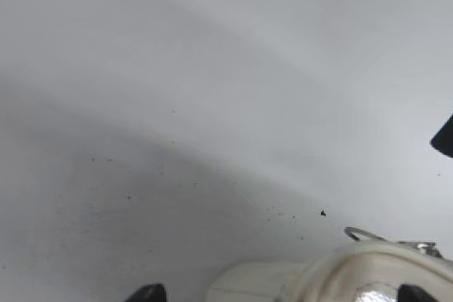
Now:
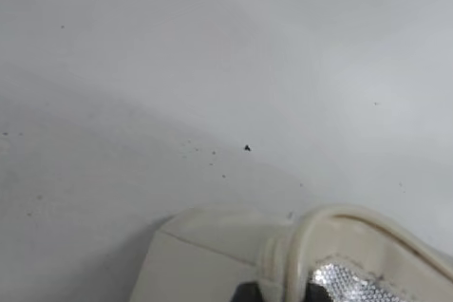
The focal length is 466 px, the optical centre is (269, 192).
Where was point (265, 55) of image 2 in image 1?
[340, 133]
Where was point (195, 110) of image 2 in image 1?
[278, 180]
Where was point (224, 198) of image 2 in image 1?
[302, 257]
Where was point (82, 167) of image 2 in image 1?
[185, 227]
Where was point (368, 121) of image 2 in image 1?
[435, 190]
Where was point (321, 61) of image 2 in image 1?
[390, 137]
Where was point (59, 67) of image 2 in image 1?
[172, 146]
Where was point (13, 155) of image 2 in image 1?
[134, 216]
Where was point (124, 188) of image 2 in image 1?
[218, 245]
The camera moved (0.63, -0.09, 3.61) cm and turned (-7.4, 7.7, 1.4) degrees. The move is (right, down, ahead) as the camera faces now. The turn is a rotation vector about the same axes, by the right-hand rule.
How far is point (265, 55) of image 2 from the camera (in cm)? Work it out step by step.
Same point in image 1: (340, 133)
Lens distortion: small
Corrected for the turn = (340, 133) rotated by (7.4, -7.7, -1.4) degrees = (276, 70)
Parallax in y = 70 - 55 = 15 px
Pixels from centre = 70 - 192 = -122 px
Depth = (focal length × move down - pixels from centre × move ahead) / parallax = (466 × (-0.09) - (-122) × 3.61) / 15 = (-41.94 - (-440.42)) / 15 = 398.48 / 15 = 26.6 cm
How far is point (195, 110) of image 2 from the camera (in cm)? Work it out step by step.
Same point in image 1: (278, 180)
Lens distortion: small
Corrected for the turn = (278, 180) rotated by (7.4, -7.7, -1.4) degrees = (214, 119)
Parallax in x = 214 - 195 = 19 px
Pixels from centre = 214 - 269 = -55 px
Depth = (focal length × move right - pixels from centre × move ahead) / parallax = (466 × 0.63 - (-55) × 3.61) / 19 = (293.58 - (-198.55)) / 19 = 492.13 / 19 = 25.9 cm
